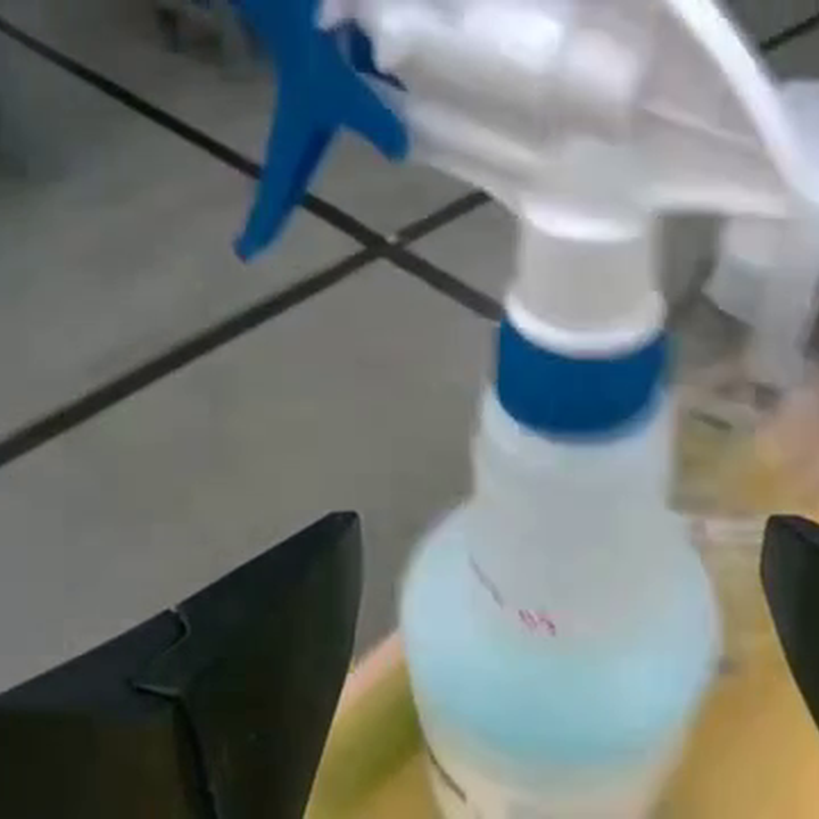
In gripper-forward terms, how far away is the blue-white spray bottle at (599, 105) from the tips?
2.8 centimetres

